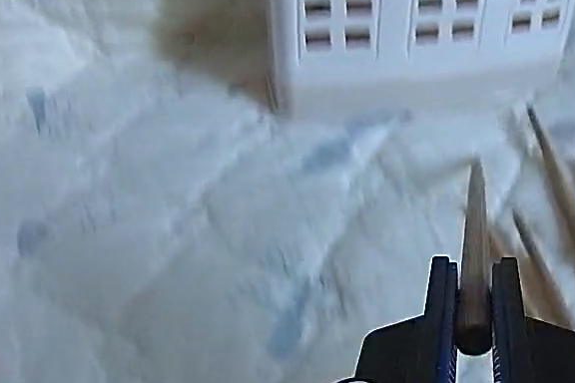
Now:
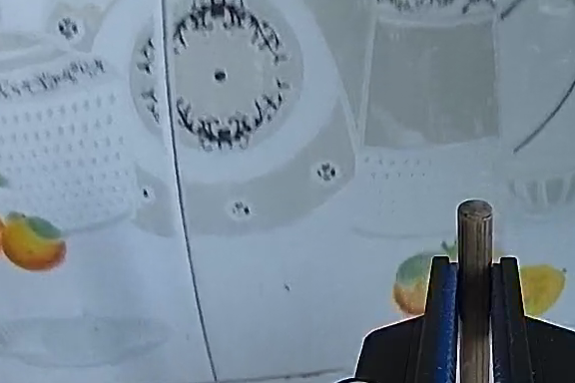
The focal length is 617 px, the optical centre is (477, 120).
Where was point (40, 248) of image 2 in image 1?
out of view
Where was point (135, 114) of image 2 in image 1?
out of view
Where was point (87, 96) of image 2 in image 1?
out of view
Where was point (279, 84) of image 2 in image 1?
out of view
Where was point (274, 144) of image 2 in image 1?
out of view
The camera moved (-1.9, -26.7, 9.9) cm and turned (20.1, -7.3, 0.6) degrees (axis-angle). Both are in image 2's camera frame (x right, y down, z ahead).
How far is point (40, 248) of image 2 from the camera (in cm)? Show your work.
Match in image 1: out of view, so can't triangulate
Depth by eye ≈ 22.8 cm
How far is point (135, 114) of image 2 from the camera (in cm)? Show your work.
Match in image 1: out of view, so can't triangulate
Depth by eye ≈ 23.1 cm
